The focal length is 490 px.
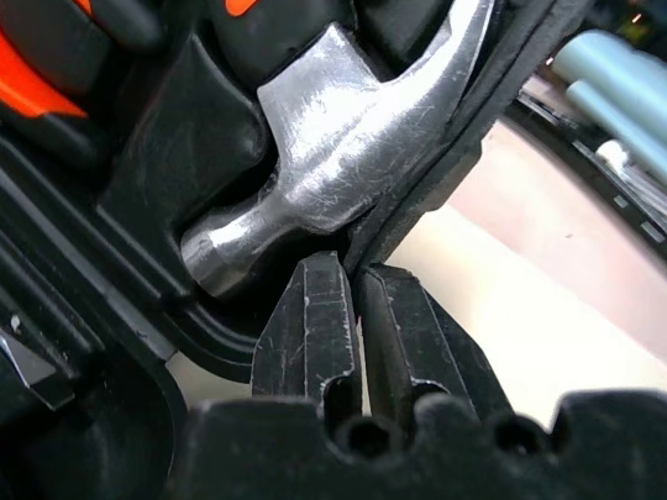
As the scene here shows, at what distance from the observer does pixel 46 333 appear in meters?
0.118

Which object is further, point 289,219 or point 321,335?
point 289,219

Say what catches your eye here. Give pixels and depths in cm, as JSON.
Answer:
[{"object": "hammer", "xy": [346, 124], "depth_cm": 10.3}]

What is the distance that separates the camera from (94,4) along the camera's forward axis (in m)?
0.116

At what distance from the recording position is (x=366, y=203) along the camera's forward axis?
10.7 cm

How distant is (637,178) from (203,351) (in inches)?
14.60

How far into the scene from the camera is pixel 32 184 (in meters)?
0.126

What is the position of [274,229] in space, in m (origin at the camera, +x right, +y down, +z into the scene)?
(-0.013, -0.005, 0.114)

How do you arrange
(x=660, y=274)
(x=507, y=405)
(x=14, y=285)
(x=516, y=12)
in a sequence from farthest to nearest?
(x=660, y=274)
(x=14, y=285)
(x=516, y=12)
(x=507, y=405)

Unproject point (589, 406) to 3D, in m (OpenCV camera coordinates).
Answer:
(0.032, 0.019, 0.061)

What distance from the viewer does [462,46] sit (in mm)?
97

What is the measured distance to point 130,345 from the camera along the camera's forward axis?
0.122 meters

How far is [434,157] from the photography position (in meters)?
0.101

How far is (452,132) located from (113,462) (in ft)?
0.352

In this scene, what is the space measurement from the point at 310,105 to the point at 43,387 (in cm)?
8.8

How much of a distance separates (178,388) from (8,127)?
0.084m

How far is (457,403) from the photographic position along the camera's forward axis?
64 mm

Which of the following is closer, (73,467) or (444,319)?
(444,319)
